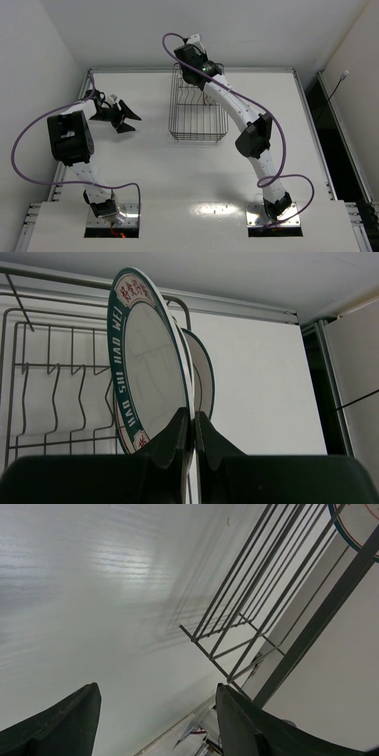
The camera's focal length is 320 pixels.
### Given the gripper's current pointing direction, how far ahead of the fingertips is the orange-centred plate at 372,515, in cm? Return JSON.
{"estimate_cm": 25.2}

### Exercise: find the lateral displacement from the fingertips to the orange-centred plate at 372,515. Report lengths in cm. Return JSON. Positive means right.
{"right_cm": 23.1}

